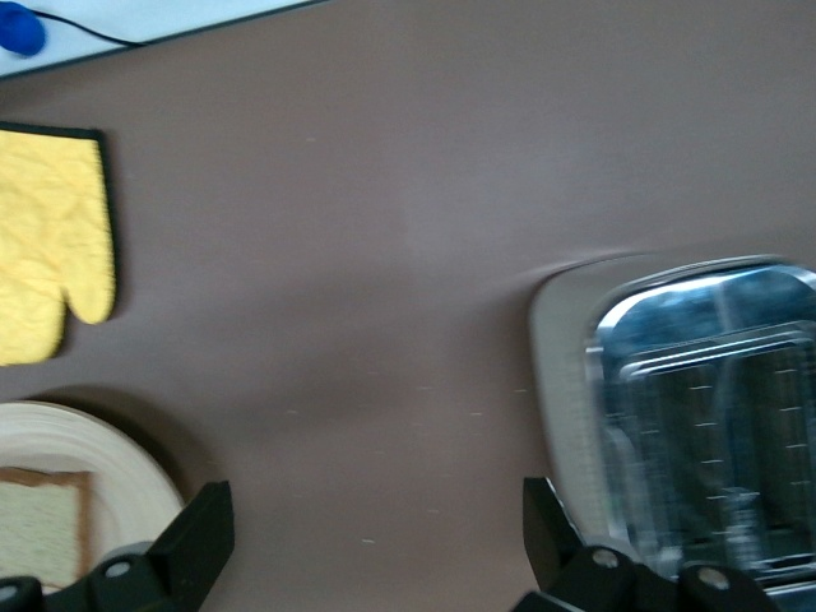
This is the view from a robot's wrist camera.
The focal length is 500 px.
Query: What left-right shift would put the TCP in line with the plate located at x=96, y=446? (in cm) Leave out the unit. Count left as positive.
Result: 28.7
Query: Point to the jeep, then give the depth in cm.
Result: Not in the image
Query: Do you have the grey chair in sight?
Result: No
